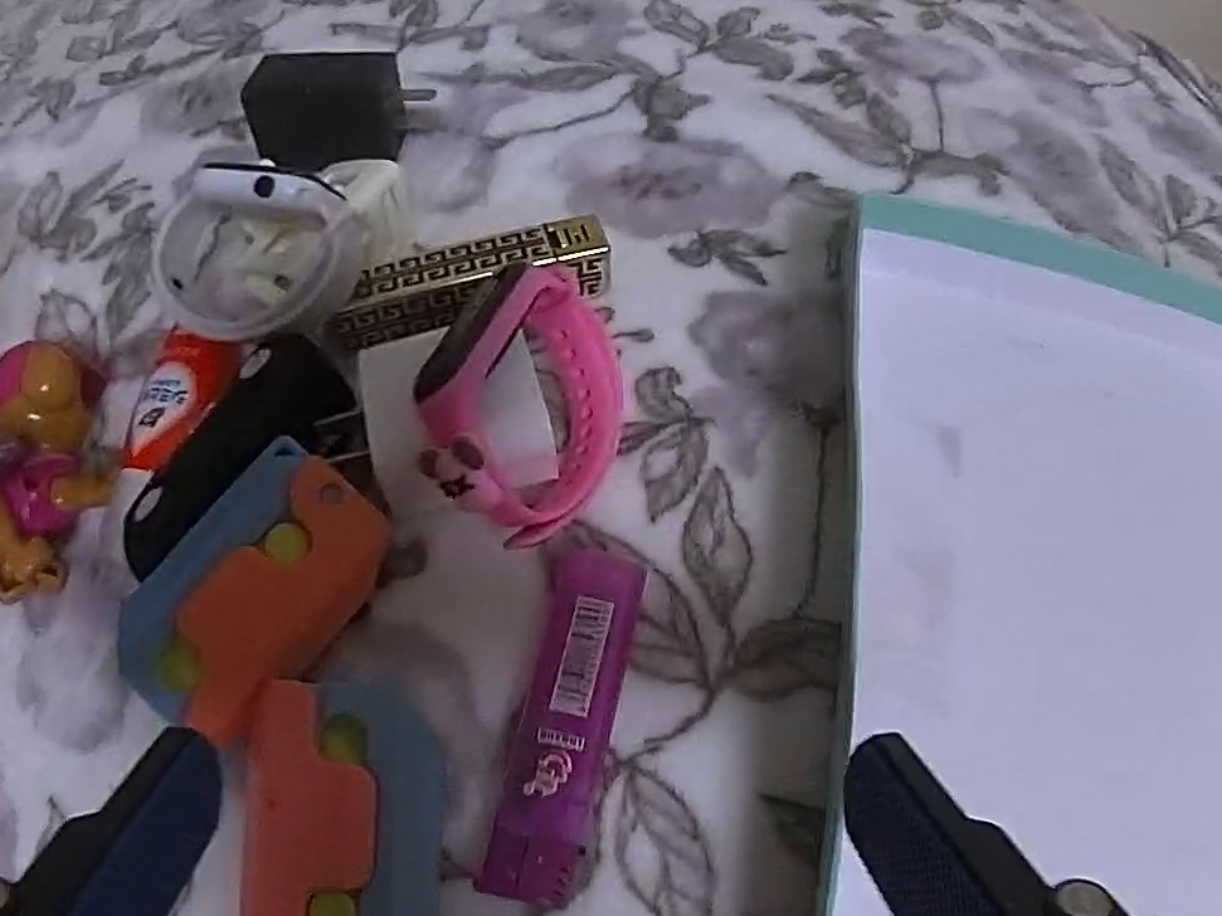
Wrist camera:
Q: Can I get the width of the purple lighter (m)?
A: 0.020
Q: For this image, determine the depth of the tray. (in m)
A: 0.162
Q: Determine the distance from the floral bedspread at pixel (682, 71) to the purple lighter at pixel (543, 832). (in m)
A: 0.277
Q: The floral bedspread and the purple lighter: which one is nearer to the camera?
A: purple lighter
